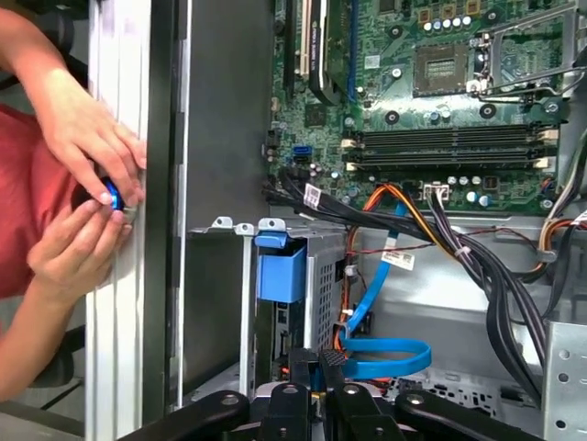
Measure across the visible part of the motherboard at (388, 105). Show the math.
True span ≈ 24.9 cm
Edges: (271, 104), (565, 107)
Span in the image = √((565 − 271)² + (107 − 104)²) = 294 px
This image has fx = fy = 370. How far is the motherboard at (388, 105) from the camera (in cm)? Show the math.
Depth = focal length × true span / span in the image = 370 × 24.9 / 294 = 31.3 cm
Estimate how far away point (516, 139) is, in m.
0.277
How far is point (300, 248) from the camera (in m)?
0.219
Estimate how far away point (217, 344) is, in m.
0.290
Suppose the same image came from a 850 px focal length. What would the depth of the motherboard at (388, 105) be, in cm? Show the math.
Depth = focal length × true span / span in the image = 850 × 24.9 / 294 = 72.0 cm
